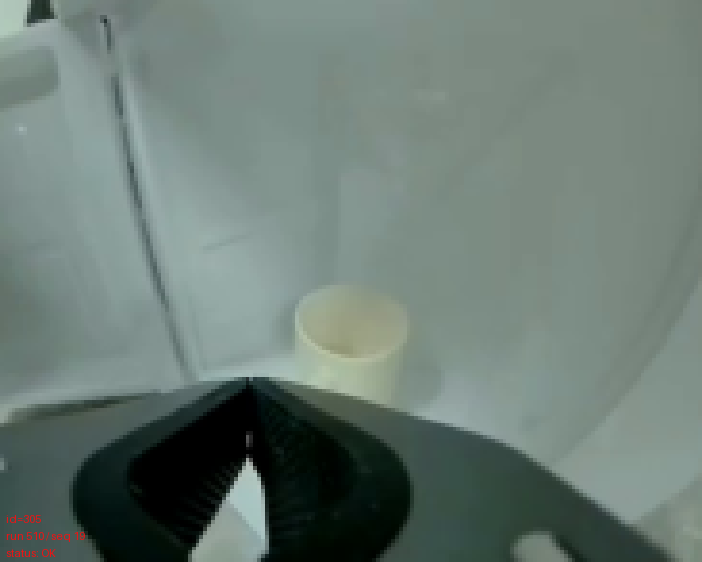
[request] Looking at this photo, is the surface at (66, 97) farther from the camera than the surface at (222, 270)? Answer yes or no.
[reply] no
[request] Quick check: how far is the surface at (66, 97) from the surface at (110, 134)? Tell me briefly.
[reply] About 39 mm, straight-line.
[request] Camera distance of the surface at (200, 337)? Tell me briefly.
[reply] Around 226 mm.
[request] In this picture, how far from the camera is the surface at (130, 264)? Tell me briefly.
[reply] About 165 mm.
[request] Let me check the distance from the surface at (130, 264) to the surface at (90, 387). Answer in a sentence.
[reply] It's about 166 mm.
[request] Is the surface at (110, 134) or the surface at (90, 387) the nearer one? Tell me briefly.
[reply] the surface at (110, 134)
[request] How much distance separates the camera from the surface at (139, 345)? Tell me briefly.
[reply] Estimated at 206 mm.
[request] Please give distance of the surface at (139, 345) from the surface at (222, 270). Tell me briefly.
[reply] Somewhere around 113 mm.
